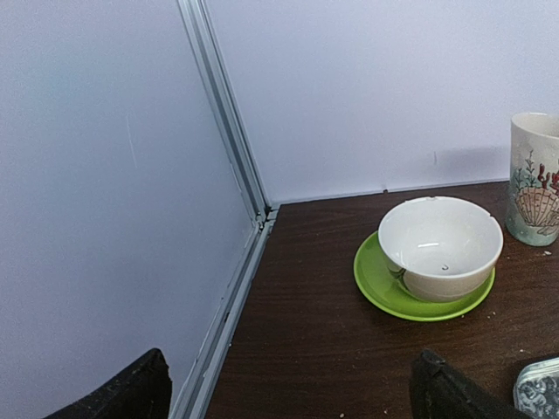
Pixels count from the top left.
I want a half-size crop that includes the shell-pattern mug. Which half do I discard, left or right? Left
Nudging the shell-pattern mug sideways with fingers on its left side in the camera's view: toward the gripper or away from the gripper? Away from the gripper
